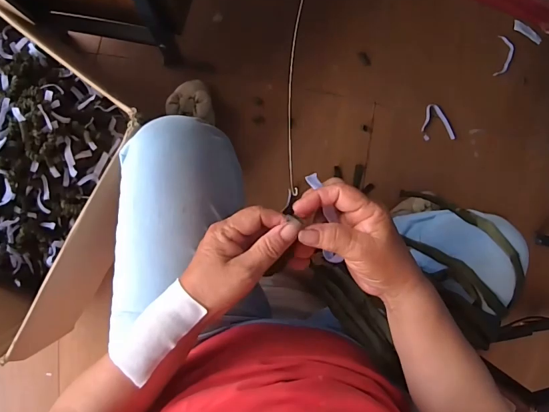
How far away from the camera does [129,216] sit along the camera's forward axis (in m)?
0.395

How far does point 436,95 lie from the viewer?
828mm

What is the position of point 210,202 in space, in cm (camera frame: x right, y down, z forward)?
(-6.3, -0.3, 39.8)

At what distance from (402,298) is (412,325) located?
3.0cm

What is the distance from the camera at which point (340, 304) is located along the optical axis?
49.4 cm

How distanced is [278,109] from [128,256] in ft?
1.628

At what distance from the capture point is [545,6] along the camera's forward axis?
1.001ft

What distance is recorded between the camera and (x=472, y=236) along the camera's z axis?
44.7 cm

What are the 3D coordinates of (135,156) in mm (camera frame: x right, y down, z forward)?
(-138, -47, 391)

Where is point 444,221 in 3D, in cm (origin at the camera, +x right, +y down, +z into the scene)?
(21.9, 2.4, 50.2)

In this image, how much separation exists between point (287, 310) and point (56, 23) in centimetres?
68.2

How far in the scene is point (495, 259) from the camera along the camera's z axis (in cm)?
42.2

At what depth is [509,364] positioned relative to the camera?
1017mm

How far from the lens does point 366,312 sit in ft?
1.549

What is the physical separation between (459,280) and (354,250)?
174 millimetres

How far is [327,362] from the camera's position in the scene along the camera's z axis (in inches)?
14.17

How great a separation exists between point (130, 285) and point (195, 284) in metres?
0.123
